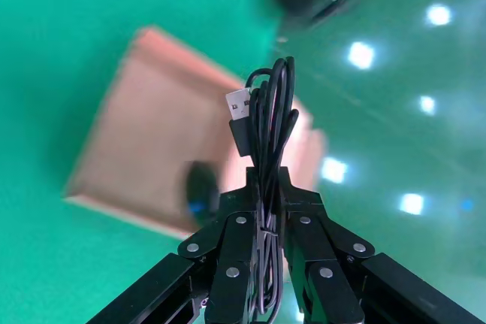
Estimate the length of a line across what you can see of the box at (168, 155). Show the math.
Physical span ≈ 24.3 cm
Edges: (139, 223), (209, 61)
Span in the image = √((209 − 139)² + (223 − 61)²) = 176 px
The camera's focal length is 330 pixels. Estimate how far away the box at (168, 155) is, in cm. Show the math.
Distance = focal length × physical span / span in the image = 330 × 24.3 / 176 = 45.6 cm
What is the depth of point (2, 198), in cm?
36.0
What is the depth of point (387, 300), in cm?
8.6
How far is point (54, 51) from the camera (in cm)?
38.5
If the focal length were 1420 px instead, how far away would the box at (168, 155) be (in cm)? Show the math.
Distance = focal length × physical span / span in the image = 1420 × 24.3 / 176 = 196.1 cm
